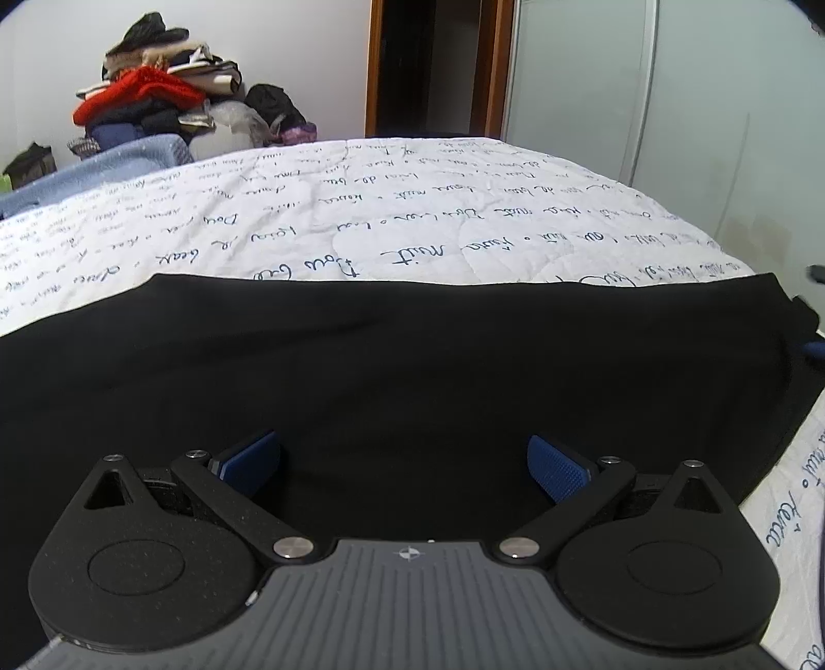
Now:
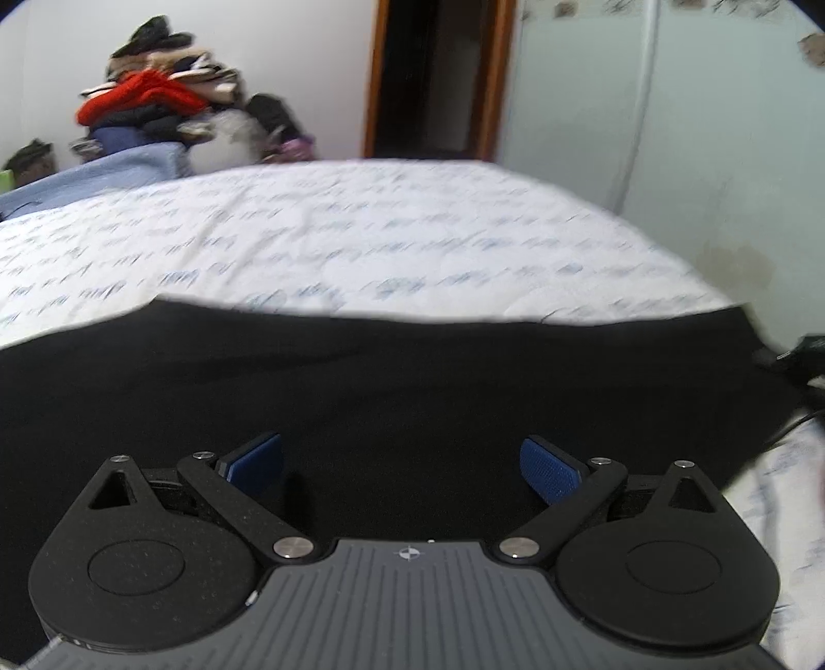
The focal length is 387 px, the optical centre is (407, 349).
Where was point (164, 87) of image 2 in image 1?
[160, 82]
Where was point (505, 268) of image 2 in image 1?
[527, 235]
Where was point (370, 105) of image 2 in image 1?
[370, 91]
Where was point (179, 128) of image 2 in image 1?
[177, 121]
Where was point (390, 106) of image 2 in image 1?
[391, 92]
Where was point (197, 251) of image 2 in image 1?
[197, 230]
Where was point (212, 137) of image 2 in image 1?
[211, 129]
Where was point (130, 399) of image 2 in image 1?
[123, 384]
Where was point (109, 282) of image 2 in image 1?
[105, 267]
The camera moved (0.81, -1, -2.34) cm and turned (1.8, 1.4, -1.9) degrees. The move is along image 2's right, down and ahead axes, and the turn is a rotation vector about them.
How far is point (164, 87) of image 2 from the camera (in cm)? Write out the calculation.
In image 1: (160, 82)
Lens distortion: too large to triangulate
Depth ~ 124.8 cm
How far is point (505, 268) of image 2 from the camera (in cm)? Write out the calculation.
In image 1: (527, 235)
Lens distortion: too large to triangulate
Depth ~ 32.5 cm
